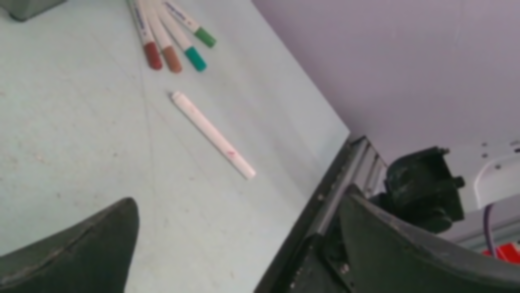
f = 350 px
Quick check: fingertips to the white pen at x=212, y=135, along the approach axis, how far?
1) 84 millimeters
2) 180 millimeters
2
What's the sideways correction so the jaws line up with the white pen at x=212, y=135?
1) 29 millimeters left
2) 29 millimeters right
1
